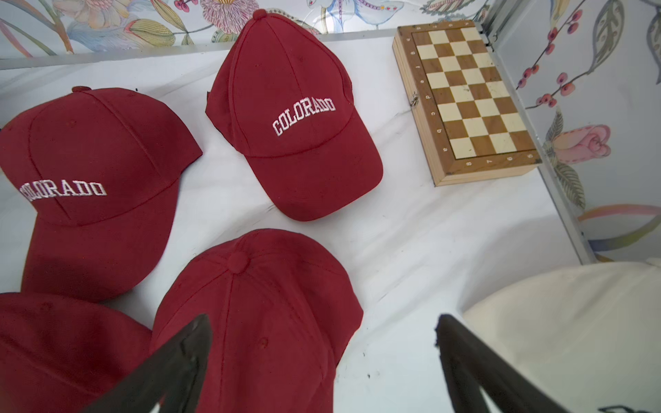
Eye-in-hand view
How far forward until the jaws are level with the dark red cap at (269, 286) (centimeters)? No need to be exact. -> 7
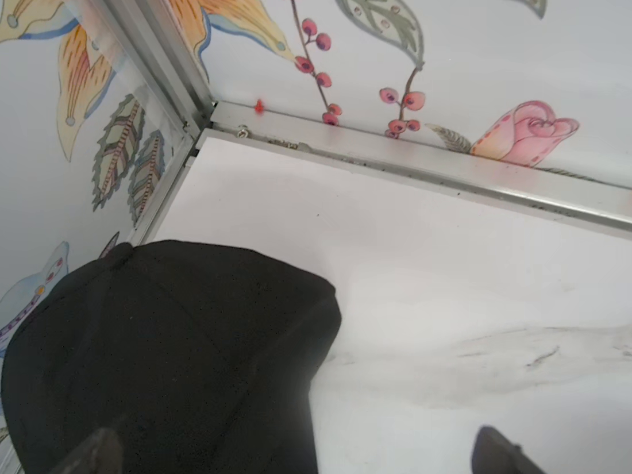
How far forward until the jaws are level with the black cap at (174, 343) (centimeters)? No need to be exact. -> 6
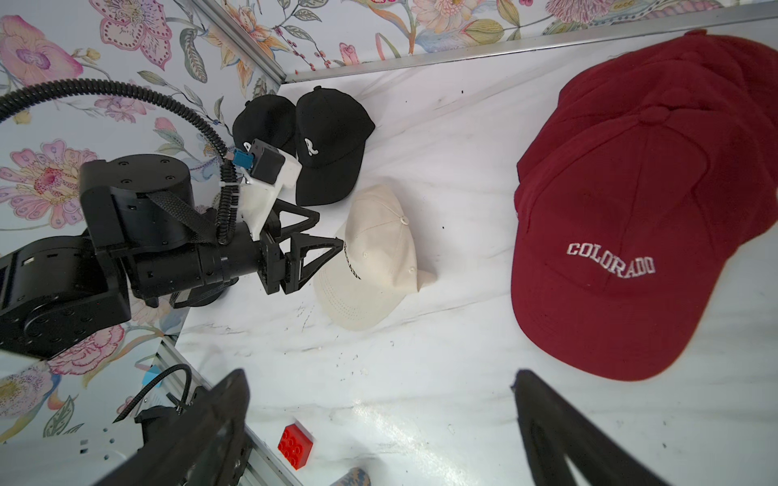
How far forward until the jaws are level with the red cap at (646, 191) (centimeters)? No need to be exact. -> 14
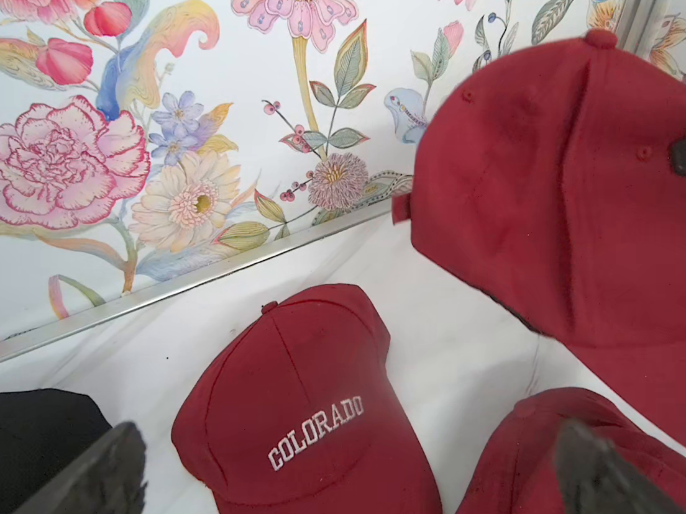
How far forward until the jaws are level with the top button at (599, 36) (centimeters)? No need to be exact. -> 17
